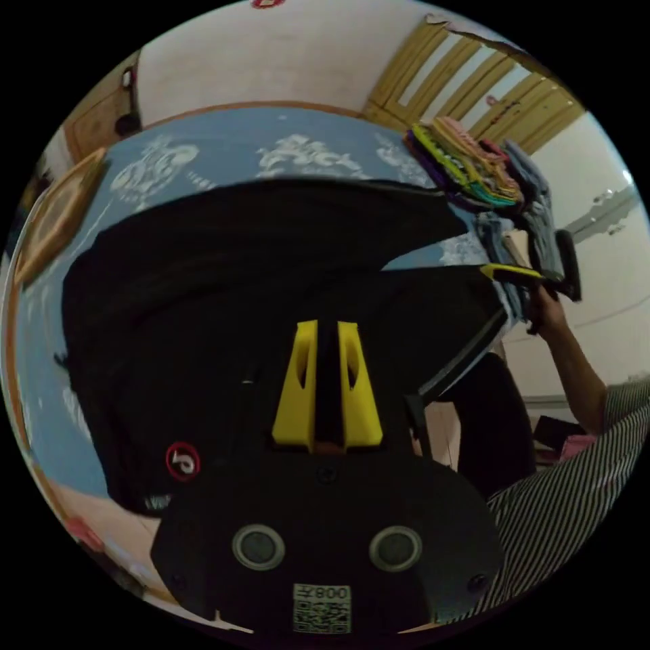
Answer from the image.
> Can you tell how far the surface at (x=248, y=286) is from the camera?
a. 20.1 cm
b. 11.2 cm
a
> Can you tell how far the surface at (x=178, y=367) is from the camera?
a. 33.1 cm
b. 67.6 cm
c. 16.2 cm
c
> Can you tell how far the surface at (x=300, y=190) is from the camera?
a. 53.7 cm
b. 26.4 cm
b
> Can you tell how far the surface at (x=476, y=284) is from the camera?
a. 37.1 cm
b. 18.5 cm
a
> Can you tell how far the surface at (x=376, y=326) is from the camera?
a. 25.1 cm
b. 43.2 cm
a
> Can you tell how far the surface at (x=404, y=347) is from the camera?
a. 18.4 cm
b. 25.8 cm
b
